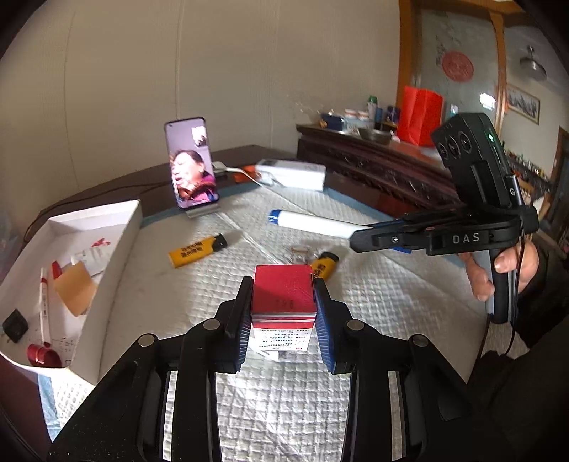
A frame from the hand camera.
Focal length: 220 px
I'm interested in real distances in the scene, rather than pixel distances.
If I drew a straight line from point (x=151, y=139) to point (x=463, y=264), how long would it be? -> Looks like 86.4 centimeters.
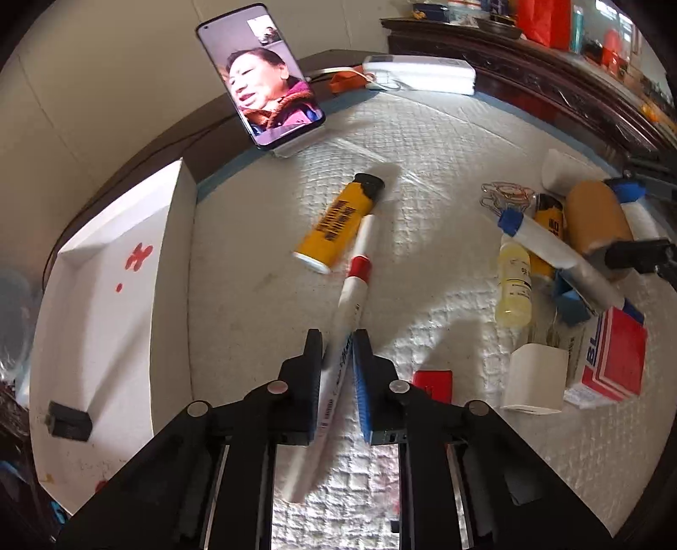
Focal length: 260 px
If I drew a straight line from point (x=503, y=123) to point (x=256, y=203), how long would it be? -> Looks like 27.4 centimeters.
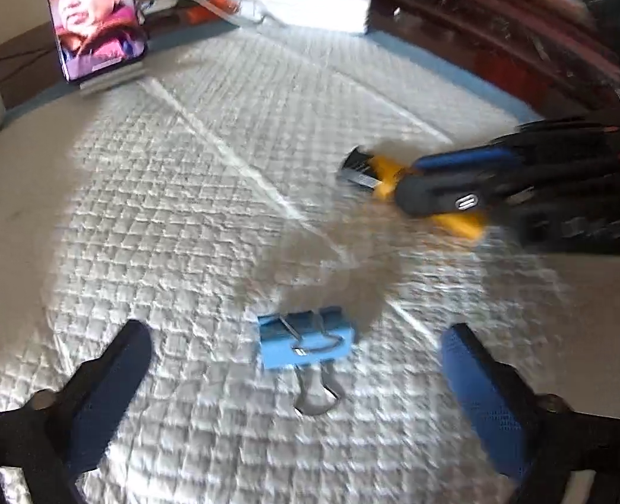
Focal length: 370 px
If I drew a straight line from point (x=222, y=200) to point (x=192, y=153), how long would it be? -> Looks like 4.4 centimeters.
